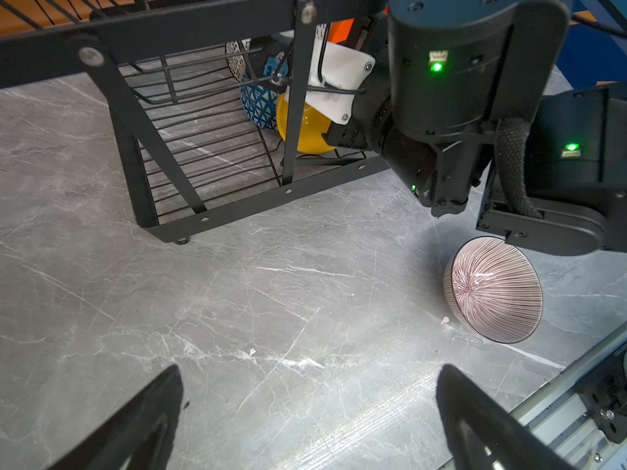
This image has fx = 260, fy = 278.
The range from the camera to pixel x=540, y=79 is 112 mm.
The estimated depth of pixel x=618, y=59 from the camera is 484 mm.
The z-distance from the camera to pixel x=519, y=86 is 116 mm.
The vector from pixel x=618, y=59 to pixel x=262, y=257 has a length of 732 mm.
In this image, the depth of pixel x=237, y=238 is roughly 334 mm.
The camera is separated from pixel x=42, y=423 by 259 mm.
